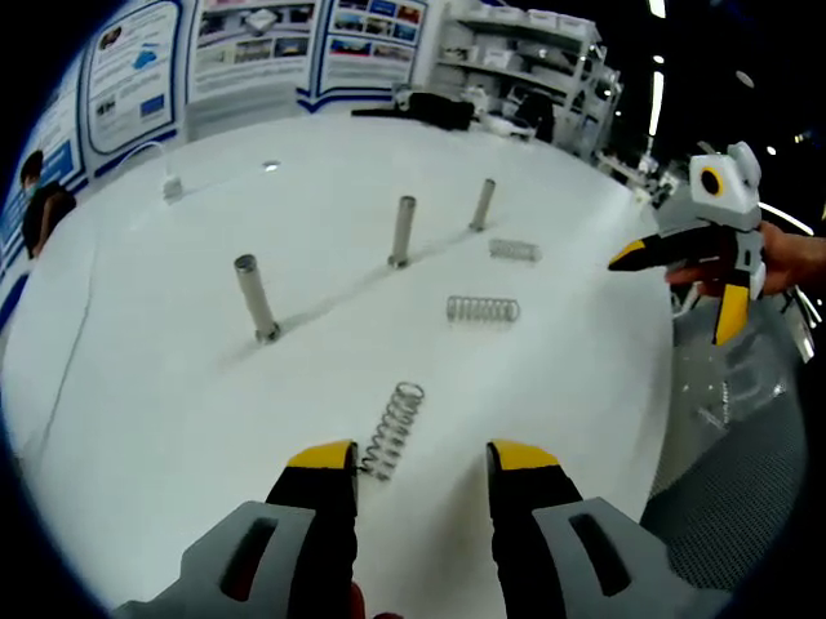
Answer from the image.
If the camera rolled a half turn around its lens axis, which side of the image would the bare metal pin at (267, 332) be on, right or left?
Right
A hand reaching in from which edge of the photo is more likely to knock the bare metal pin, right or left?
Left
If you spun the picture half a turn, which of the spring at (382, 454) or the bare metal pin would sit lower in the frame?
The bare metal pin
